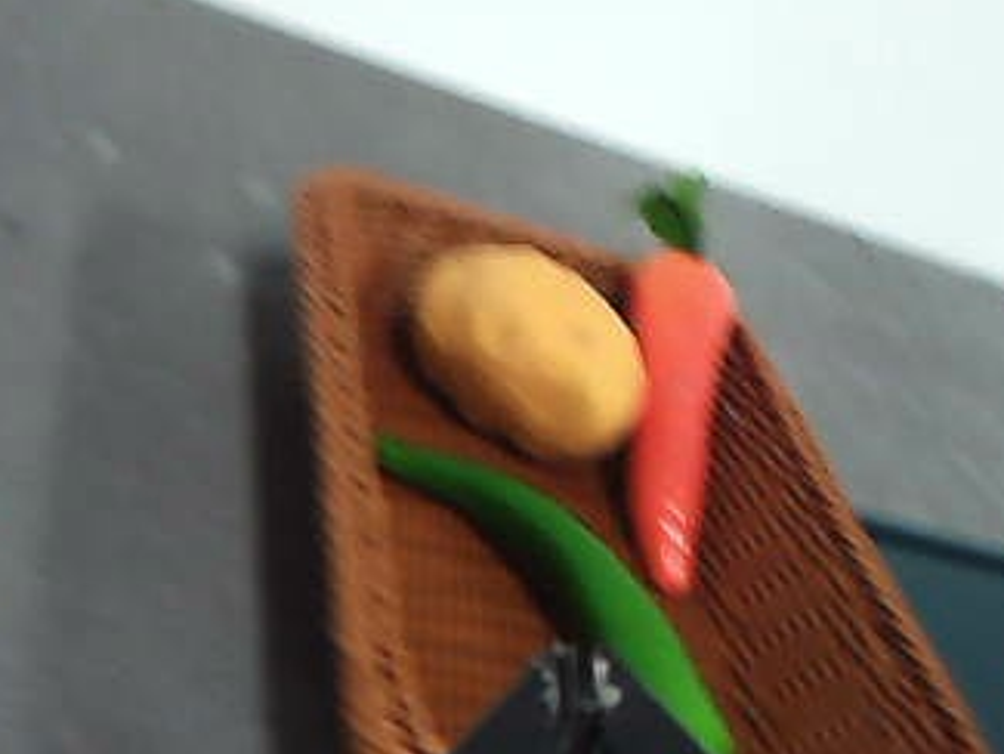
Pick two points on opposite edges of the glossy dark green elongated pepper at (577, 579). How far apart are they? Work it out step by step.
Real size ≈ 2.6 cm
Edges: (551, 608), (607, 546)
Size in the image = √((607 − 551)² + (608 − 546)²) = 84 px
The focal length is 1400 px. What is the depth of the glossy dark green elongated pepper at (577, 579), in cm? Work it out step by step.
Distance from the camera = focal length × real size / size in the image = 1400 × 2.6 / 84 = 43.3 cm
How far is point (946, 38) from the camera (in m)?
0.858
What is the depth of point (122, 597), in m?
0.384
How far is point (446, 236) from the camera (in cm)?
53.3
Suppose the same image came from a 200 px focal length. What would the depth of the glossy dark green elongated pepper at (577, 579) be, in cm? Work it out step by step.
Distance from the camera = focal length × real size / size in the image = 200 × 2.6 / 84 = 6.2 cm
